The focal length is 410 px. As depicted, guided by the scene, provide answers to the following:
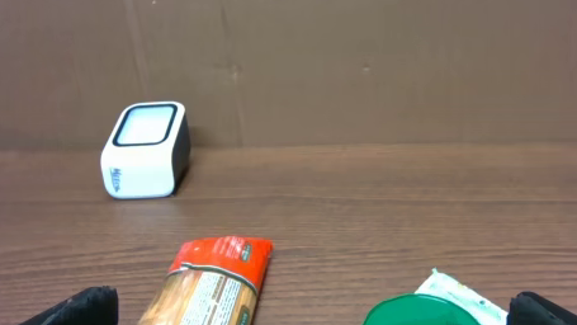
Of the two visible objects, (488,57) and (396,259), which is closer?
(396,259)

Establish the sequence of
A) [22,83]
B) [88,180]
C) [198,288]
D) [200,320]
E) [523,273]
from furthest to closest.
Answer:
[22,83]
[88,180]
[523,273]
[198,288]
[200,320]

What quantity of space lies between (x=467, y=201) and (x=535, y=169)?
13.1 cm

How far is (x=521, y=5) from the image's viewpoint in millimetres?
518

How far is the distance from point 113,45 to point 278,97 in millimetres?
258

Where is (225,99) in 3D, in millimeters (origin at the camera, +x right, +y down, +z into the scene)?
(-96, -96, 637)

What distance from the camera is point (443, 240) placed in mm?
398

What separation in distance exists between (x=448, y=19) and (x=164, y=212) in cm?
44.2

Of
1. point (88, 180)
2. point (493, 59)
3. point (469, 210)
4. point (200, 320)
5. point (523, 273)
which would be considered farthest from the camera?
point (88, 180)

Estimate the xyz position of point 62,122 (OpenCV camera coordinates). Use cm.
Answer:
(-37.4, -6.7, 70.2)

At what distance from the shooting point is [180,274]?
1.098 feet

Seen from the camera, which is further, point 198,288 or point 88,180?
point 88,180

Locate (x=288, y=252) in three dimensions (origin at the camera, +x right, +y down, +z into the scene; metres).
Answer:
(0.001, 0.088, 0.407)

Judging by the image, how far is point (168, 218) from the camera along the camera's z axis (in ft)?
1.578

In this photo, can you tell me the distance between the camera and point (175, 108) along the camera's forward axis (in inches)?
22.47

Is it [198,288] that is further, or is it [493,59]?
[493,59]

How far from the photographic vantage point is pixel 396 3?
21.27 inches

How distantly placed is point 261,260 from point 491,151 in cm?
38.2

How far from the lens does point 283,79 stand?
0.609 metres

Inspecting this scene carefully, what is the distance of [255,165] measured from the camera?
1.927 ft

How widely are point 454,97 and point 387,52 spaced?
0.118m

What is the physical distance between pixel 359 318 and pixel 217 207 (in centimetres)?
23.2

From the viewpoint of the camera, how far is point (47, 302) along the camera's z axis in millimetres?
373
